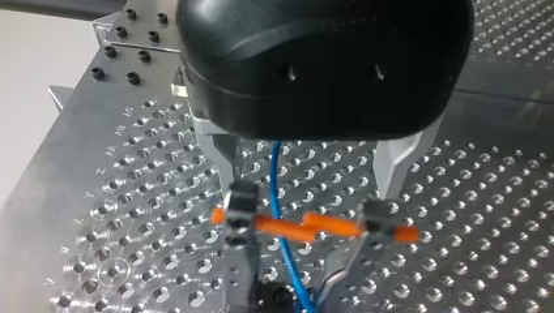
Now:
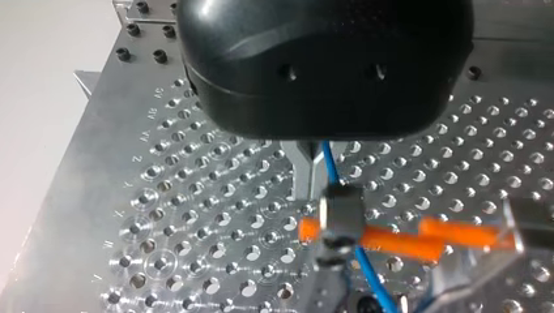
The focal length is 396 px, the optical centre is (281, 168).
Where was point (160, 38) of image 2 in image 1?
[135, 61]
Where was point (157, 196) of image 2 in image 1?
[116, 207]
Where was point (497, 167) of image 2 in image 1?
[433, 200]
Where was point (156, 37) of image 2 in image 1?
[131, 60]
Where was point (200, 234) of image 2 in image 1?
[155, 245]
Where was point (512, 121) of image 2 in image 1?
[450, 161]
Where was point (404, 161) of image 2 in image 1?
[351, 189]
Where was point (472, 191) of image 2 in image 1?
[409, 220]
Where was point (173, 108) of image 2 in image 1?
[140, 127]
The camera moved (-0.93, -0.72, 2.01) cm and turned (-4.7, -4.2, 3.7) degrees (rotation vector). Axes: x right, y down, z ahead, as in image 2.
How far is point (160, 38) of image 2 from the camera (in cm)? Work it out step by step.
In image 1: (135, 61)
Lens distortion: small
Corrected for the turn = (135, 61) rotated by (4.7, 4.2, -3.7) degrees = (156, 37)
Shift in x = 156 − 160 = -4 px, too small to triangulate
Estimated depth ≈ 32.7 cm
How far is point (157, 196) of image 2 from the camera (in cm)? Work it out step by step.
In image 1: (116, 207)
Lens distortion: small
Corrected for the turn = (116, 207) rotated by (4.7, 4.2, -3.7) degrees = (152, 183)
Shift in y = 183 − 196 = -13 px
Pixels from centre = 183 − 168 = 15 px
Depth = (focal length × move down − pixels from centre × move ahead) / shift = (396 × (-0.72) − 15 × 2.01) / (-13) = (-285.12 − 30.15) / (-13) = -315.27 / (-13) = 24.3 cm
